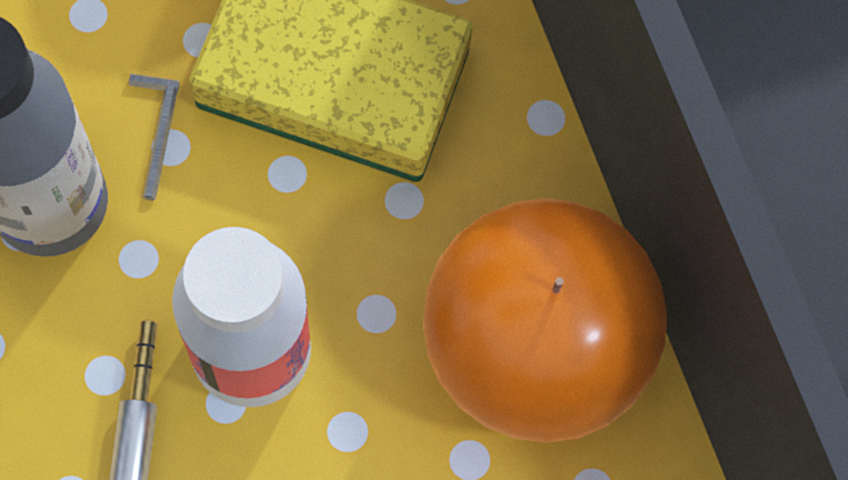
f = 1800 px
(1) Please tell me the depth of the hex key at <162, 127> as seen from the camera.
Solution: Approximately 65.5 cm
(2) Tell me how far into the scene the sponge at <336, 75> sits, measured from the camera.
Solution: Approximately 64.0 cm
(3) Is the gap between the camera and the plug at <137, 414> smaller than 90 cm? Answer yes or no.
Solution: Yes
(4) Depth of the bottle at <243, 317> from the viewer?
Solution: Approximately 54.2 cm
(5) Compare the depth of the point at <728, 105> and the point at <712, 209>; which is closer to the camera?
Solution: The point at <712, 209>
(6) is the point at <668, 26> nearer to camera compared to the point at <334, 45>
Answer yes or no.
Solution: Yes
